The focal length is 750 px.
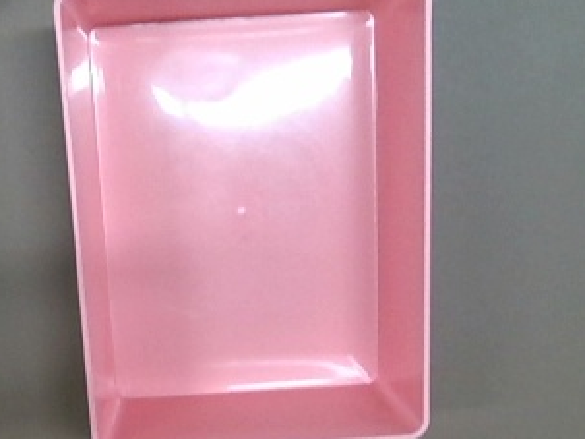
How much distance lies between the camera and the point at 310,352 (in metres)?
0.63

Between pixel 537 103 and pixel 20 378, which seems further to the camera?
pixel 537 103

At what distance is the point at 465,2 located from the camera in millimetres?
614

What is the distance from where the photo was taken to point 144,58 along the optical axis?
1.910ft

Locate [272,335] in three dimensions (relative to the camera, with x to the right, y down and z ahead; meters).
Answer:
(-0.017, 0.097, 0.621)

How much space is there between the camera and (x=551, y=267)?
0.65m

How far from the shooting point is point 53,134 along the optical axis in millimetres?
576

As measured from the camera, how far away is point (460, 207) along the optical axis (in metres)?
0.63

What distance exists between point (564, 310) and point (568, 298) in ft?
0.03

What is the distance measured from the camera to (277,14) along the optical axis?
592mm

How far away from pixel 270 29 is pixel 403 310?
23.6cm

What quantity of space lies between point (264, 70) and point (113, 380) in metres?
0.27

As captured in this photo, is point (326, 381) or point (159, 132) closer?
point (159, 132)

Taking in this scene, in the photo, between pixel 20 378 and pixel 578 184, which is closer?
pixel 20 378

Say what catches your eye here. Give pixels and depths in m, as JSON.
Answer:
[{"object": "bin", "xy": [90, 358], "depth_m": 0.512}]

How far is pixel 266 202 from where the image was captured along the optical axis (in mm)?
608

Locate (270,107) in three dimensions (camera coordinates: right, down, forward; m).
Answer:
(-0.019, -0.086, 0.600)

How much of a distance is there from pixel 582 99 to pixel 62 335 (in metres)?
0.45
